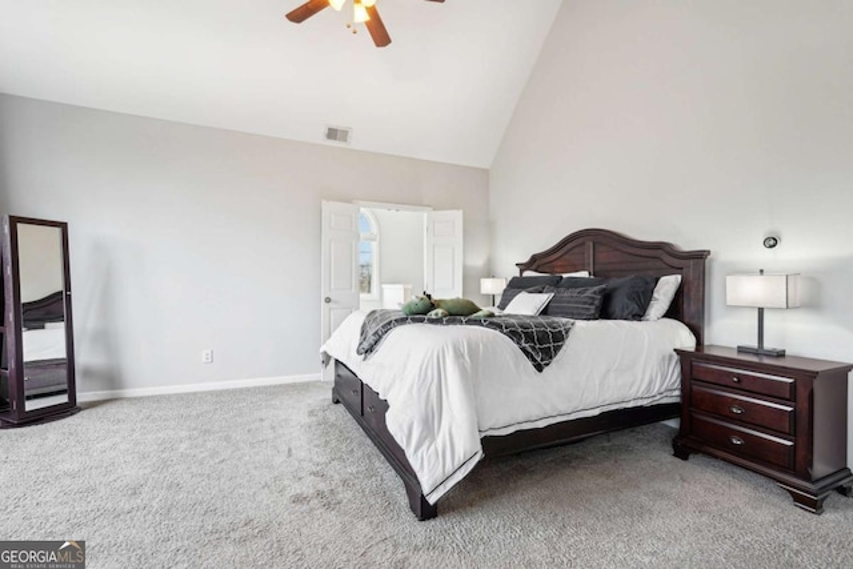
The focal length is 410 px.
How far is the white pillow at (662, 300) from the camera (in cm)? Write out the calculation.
Edge pixels: (672, 274), (651, 321)
Physical size ≈ 37.5 cm
Apparent size = √((672 − 651)² + (321 − 274)²) = 51 px
Distance = focal length × physical size / apparent size = 410 × 37.5 / 51 = 301.5 cm
